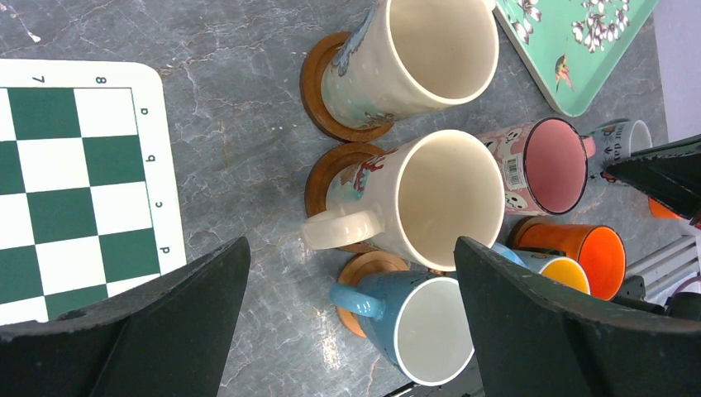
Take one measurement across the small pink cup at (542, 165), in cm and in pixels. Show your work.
Real span ~ 8.1 cm
Edges: (532, 123), (554, 213)
Span in pixels = sqrt((554 - 532)**2 + (213 - 123)**2) = 93 px
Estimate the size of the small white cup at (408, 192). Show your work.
Real span ~ 14.3 cm
Edges: (332, 180), (503, 209)
Span in pixels = sqrt((503 - 332)**2 + (209 - 180)**2) = 173 px
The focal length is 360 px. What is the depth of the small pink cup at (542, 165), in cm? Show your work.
Distance from the camera = focal length * real span / span in pixels = 360 * 8.1 / 93 = 31.4 cm
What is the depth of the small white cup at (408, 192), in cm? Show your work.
Distance from the camera = focal length * real span / span in pixels = 360 * 14.3 / 173 = 29.8 cm
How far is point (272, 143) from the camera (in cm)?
32.8
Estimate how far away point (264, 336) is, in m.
0.322
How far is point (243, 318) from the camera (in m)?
0.314
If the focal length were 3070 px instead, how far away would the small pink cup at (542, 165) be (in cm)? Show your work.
Distance from the camera = focal length * real span / span in pixels = 3070 * 8.1 / 93 = 267.4 cm
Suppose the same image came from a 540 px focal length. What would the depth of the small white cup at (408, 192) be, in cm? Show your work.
Distance from the camera = focal length * real span / span in pixels = 540 * 14.3 / 173 = 44.6 cm
